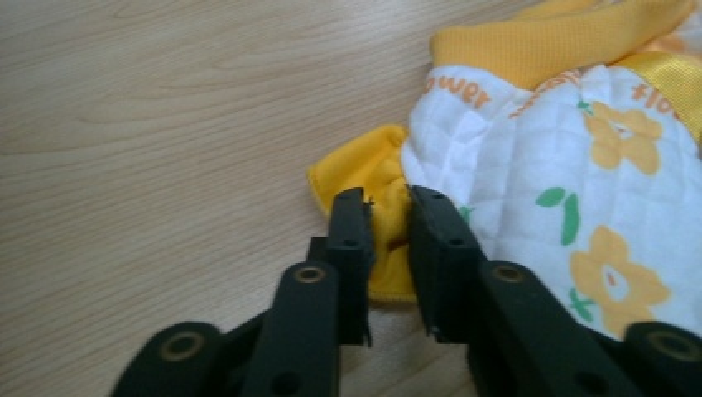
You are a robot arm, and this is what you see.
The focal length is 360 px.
quick q: point (500, 359) under 10 cm from the cam? (Y/N)
Y
How far apart, point to point, are point (229, 303) and point (98, 232)? Reply in plain English.
Somewhere around 5.1 cm.
So how far is point (626, 273) from point (500, 359)? Reply in plain English.
Around 4.6 cm, point to point.
How far is point (28, 376) to point (17, 303)? Reply in plain English.
Around 2.2 cm, point to point.
How far away from the viewer does point (229, 303) sit? Reply in plain English.
Estimated at 10.6 cm.
Out of point (626, 273) and point (530, 81), which is closer in? Reply in plain English.
I'd say point (626, 273).
